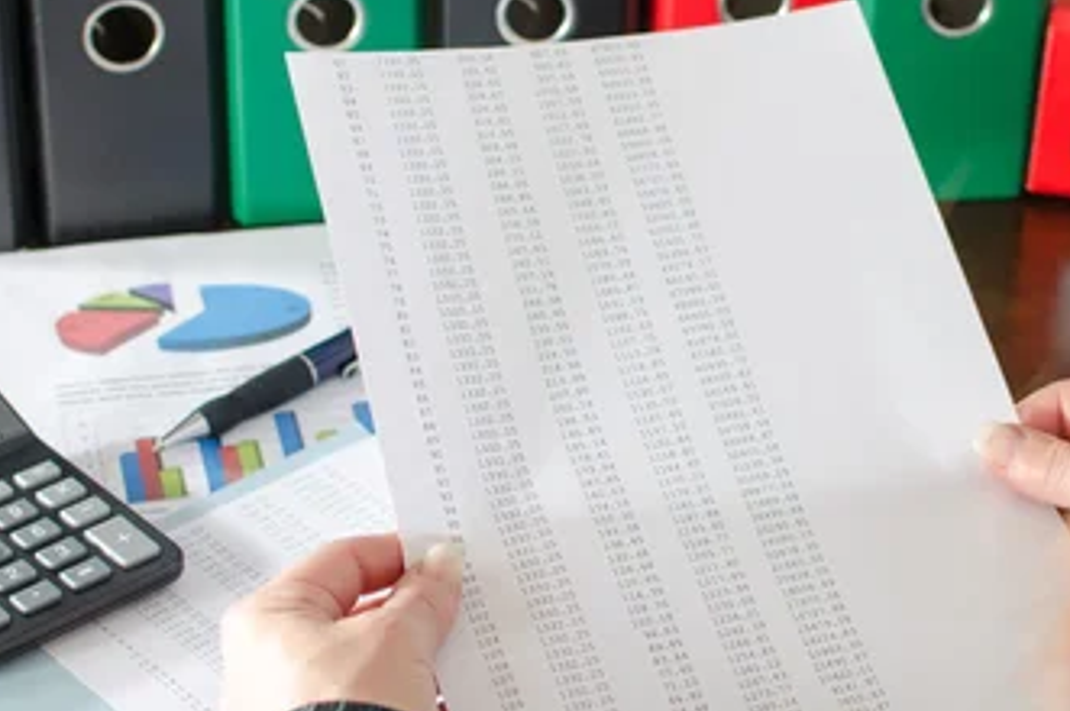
The width of the pen at (266, 389) is 12 mm.
The distance from the camera to the printed document sheet at (686, 424) is 1005 mm.
